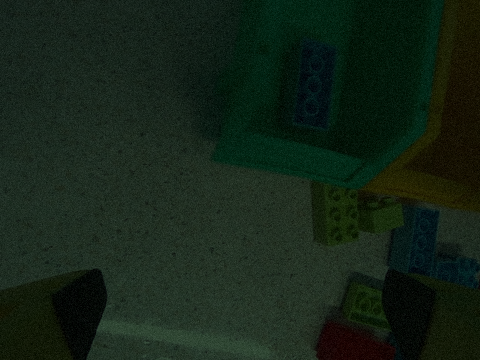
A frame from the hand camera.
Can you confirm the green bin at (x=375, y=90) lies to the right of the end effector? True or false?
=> true
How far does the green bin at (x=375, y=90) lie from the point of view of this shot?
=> about 21.8 centimetres
